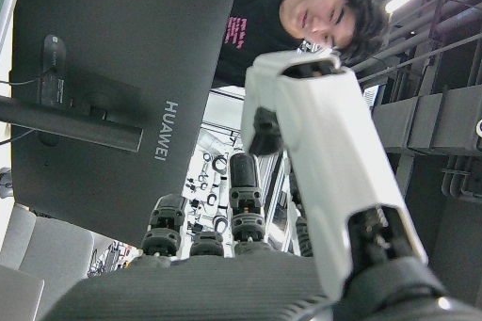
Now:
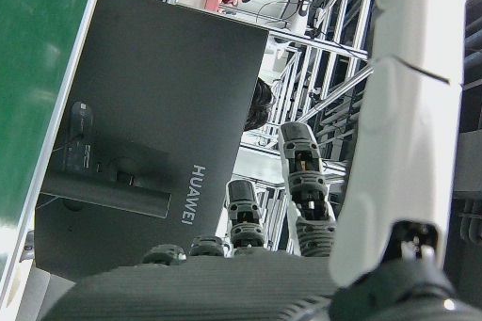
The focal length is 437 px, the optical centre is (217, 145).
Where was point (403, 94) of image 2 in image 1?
moved
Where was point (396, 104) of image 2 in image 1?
moved
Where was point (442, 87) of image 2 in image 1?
moved
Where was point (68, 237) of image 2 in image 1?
[44, 172]
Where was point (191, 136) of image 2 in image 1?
[163, 72]
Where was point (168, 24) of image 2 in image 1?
out of view
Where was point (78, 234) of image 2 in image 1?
[54, 169]
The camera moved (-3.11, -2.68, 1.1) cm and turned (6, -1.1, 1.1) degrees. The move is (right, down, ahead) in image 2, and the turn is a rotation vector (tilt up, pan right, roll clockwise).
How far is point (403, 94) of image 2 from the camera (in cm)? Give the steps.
Same point in image 1: it moved, so can't triangulate
Estimated depth ≈ 7.3 cm
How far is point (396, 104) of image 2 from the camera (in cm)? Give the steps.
Same point in image 1: it moved, so can't triangulate
Estimated depth ≈ 7.3 cm
